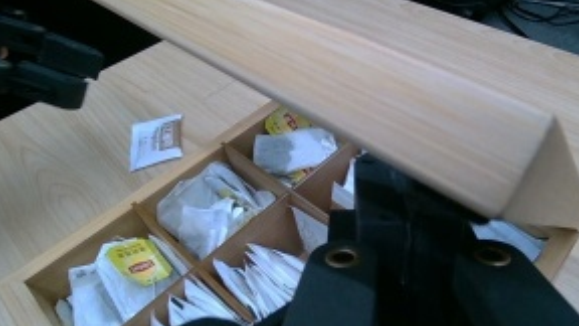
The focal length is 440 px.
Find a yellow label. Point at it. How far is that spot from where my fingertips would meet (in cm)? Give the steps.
Where the fingertips would meet: at (387, 178), depth ~ 11.2 cm
Yellow label: at (139, 262), depth ~ 25.5 cm
Forward = object depth - fingertip depth = 25.5 - 11.2 = 14.3 cm
Right of the fingertips ~ -13.4 cm
Down from the fingertips ~ 5.8 cm
Total distance = sqrt(forward**2 + right**2 + down**2) = sqrt(14.3**2 + (-13.4)**2 + 5.8**2) = 20.4 cm
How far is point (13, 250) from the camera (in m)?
0.347
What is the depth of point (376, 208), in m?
0.082
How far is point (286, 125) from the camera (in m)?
0.332
